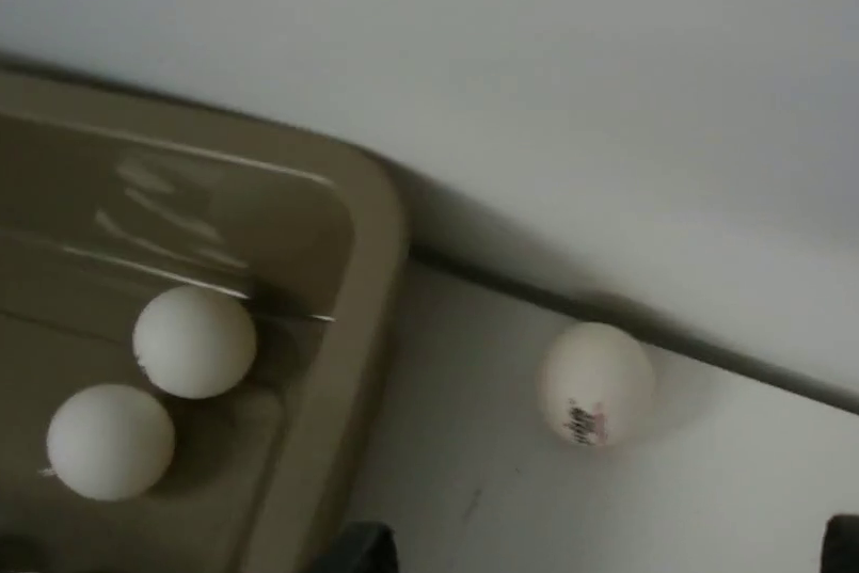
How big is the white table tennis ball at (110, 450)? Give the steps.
True span ~ 4.0 cm
Edge pixels: (110, 384), (110, 499)
Span in pixels = 499 - 384 = 115 px
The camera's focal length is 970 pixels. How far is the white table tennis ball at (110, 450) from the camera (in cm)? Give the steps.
Depth = focal length * true span / span in pixels = 970 * 4.0 / 115 = 33.7 cm
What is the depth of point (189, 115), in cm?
28.6
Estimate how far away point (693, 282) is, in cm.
27.5
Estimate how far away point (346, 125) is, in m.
0.262
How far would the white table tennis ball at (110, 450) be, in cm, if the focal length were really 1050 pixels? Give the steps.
Depth = focal length * true span / span in pixels = 1050 * 4.0 / 115 = 36.5 cm
